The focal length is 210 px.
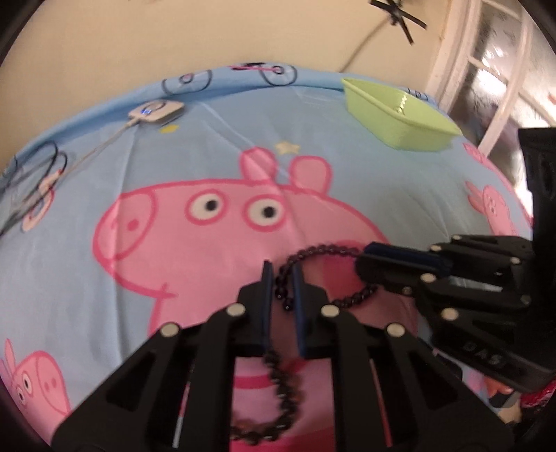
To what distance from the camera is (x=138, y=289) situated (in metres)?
0.110

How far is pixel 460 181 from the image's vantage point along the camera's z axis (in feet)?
0.751

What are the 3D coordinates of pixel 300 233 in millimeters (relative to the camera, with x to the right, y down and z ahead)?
(15, 8, 149)

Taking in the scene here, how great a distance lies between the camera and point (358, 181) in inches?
7.53

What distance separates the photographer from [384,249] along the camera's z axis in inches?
4.65

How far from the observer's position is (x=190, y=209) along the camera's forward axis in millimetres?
153

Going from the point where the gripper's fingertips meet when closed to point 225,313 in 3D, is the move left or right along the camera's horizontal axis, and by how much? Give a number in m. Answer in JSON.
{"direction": "left", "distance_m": 0.021}

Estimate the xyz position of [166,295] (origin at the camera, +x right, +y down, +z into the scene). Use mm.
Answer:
(-68, 44, 112)

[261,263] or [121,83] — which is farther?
[121,83]

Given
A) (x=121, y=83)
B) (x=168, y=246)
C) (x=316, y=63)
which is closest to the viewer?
(x=168, y=246)

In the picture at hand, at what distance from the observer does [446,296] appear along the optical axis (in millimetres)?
73

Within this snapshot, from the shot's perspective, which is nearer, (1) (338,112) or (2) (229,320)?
(2) (229,320)

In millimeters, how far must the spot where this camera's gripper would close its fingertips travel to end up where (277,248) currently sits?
20

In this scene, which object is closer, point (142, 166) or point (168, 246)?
point (168, 246)

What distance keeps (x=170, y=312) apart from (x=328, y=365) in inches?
3.72

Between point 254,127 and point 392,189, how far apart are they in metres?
0.169

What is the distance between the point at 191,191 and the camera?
16.4cm

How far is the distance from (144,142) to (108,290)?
0.595 feet

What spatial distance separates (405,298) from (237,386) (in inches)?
4.67

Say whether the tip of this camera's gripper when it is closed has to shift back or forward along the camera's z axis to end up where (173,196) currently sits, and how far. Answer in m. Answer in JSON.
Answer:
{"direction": "forward", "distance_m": 0.029}

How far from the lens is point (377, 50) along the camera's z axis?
1.147 ft

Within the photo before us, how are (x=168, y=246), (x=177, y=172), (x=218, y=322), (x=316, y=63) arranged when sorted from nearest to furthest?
1. (x=218, y=322)
2. (x=168, y=246)
3. (x=177, y=172)
4. (x=316, y=63)

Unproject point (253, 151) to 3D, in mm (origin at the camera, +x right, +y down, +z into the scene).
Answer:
(-26, -69, 204)

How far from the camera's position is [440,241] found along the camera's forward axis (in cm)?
15.5

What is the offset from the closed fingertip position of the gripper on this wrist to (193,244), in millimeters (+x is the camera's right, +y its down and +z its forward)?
(-58, -19, 4)

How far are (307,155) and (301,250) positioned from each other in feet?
0.364

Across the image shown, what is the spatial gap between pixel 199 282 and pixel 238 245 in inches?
1.39
